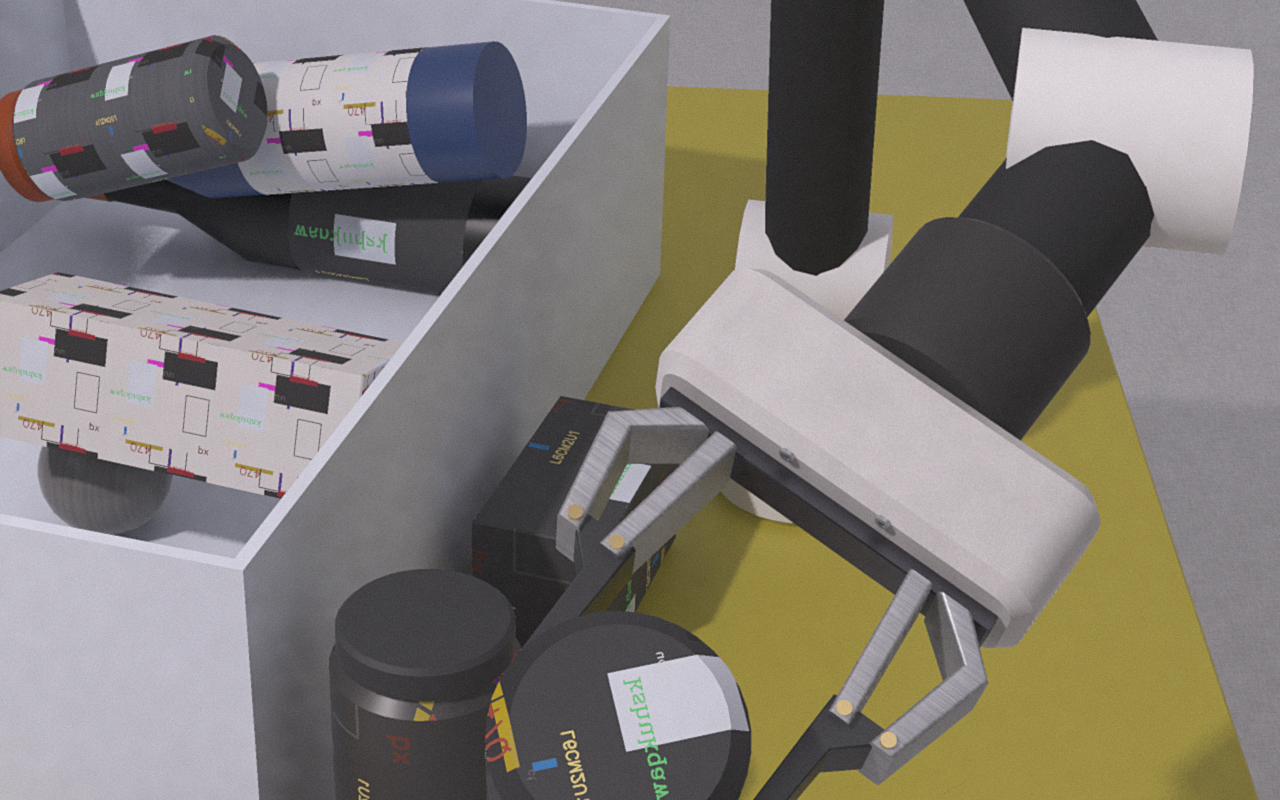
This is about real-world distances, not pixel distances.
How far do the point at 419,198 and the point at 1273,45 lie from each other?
260.9 cm

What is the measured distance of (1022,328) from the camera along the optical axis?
2.140 ft

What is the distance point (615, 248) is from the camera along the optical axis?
49.43 inches

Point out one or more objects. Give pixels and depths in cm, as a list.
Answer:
- jar [417, 685]: 80.1 cm

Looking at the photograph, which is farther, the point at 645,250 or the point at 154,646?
the point at 645,250

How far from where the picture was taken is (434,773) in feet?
2.685

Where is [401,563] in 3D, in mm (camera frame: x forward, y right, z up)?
(968, -105, -72)

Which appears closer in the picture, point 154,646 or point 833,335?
point 833,335

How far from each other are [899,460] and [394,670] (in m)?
0.245

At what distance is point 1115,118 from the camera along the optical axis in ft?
2.251

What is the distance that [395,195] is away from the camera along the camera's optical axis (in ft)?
4.268

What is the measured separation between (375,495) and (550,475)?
0.444ft

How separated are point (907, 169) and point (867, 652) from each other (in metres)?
0.951

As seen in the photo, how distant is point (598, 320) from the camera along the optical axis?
48.99 inches

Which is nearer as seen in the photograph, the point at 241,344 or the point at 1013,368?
the point at 1013,368

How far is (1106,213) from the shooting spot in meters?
0.680

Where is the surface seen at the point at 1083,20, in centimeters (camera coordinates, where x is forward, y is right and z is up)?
(71.3, 14.3, 12.3)

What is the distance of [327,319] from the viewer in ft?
4.289
